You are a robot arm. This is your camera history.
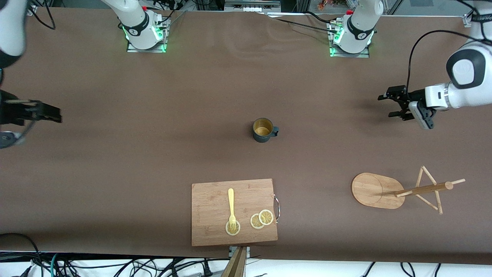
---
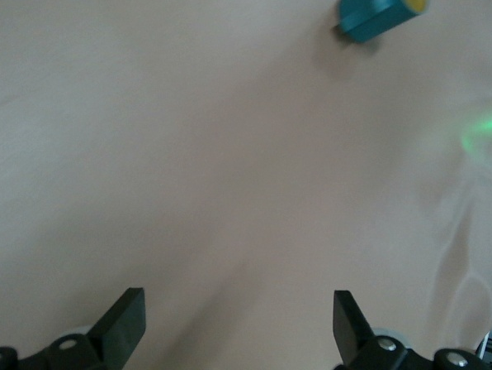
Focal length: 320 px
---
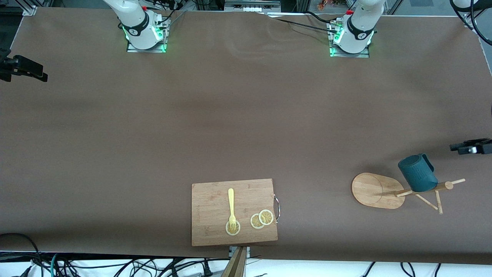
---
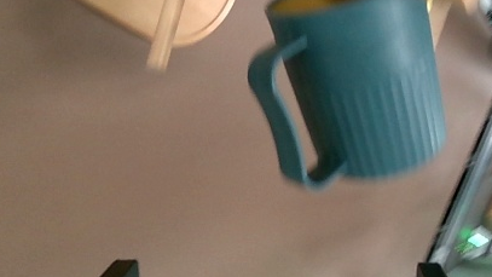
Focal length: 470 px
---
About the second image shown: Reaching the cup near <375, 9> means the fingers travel 6.3 inches right, 10.0 inches up and 10.7 inches forward.
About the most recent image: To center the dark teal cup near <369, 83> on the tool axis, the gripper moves 1.5 inches right and 2.5 inches up.
